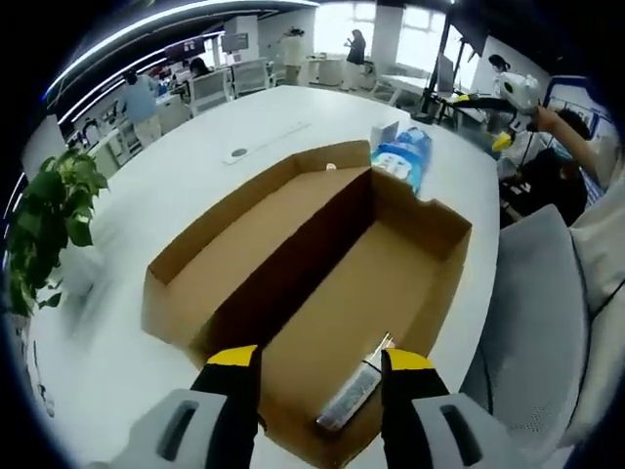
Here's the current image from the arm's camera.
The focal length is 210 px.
In terms of distance from the camera, does the spot at (289,80) exceed the spot at (180,241)? Write 1 for yes and 0 for no. -> 1
In terms of distance from the camera, does the spot at (199,310) exceed the open shoe box at pixel (323,293)? Write 1 for yes and 0 for no. -> 0
In terms of distance from the camera, does the spot at (257,117) exceed the spot at (361,156)? Write 1 for yes and 0 for no. -> 1
In terms of distance from the camera, does the spot at (445,186) exceed the spot at (475,168)? Write 1 for yes and 0 for no. -> 0
What's the distance between the spot at (180,241) and the open shoe box at pixel (323,293)? -> around 20.6 centimeters
